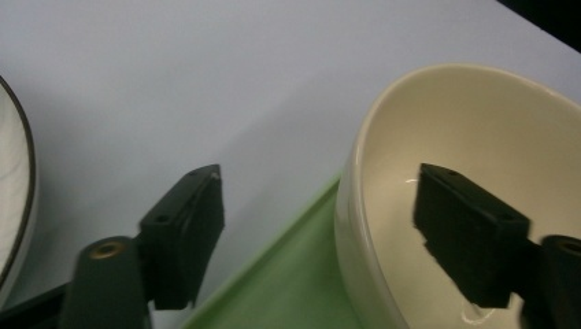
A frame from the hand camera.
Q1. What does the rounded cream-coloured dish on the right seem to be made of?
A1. It seems to be made of a smooth, shiny material such as glazed ceramic or plastic.

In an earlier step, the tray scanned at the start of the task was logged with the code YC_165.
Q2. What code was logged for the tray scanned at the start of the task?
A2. The code logged for the tray was YC_165.

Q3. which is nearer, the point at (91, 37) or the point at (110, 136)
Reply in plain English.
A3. It's the point at (110, 136).

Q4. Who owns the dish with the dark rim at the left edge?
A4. The photo can't show who owns that dish, so I can't tell.

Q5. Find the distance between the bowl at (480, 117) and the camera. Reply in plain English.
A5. 114 mm or so.

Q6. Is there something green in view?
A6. Yes, there is.

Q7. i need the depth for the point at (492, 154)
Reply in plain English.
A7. About 124 mm from the camera.

